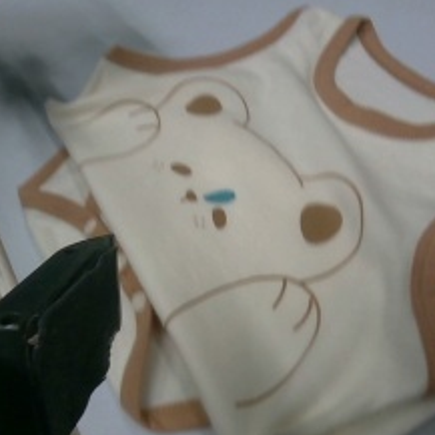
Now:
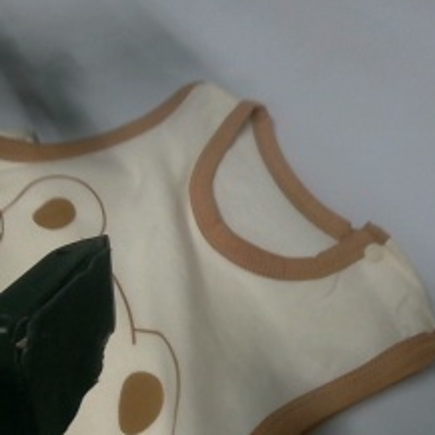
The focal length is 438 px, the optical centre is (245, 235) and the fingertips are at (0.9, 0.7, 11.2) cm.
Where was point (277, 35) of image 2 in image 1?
out of view
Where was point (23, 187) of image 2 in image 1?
[170, 89]
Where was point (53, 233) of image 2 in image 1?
[205, 120]
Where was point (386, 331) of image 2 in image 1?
out of view
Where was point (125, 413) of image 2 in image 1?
[308, 231]
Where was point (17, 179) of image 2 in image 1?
[163, 83]
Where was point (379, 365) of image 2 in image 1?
out of view
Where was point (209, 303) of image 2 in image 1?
[358, 158]
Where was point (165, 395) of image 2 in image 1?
[343, 214]
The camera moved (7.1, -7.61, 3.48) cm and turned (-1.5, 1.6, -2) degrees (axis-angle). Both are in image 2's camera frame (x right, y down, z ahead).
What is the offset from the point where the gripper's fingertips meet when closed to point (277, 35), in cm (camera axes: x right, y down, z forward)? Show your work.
Same point in image 1: out of view, so can't triangulate
Depth by eye ~ 31.5 cm
Right of the camera ~ 2.3 cm
Down from the camera ~ -14.6 cm
From the fingertips = (right, down, depth) - fingertips = (2.3, -14.6, 31.5) - (0.9, 0.7, 11.2) = (1.4, -15.3, 20.3) cm
Would closing now pinch that exact spot? no
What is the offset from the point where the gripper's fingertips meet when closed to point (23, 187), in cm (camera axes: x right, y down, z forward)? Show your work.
Same point in image 1: (170, 89)
Lens distortion: small
With the camera's turn undone = (170, 89) rotated by (1.5, -1.6, 2) degrees = (162, 73)
Shift in x = 162 - 23 = 139 px
Pixels from centre = 162 - 245 = -83 px
Depth = (focal length * move right - pixels from centre * move ahead) / shift = (438 * 7.1 - (-83) * 3.48) / 139 = (3109.8 - (-288.84)) / 139 = 3398.64 / 139 = 24.5 cm
Right of the camera ~ -12.6 cm
Down from the camera ~ -2.7 cm
From the fingertips = (right, down, depth) - fingertips = (-12.6, -2.7, 24.5) - (0.9, 0.7, 11.2) = (-13.5, -3.4, 13.3) cm
Would closing now pinch that exact spot? no
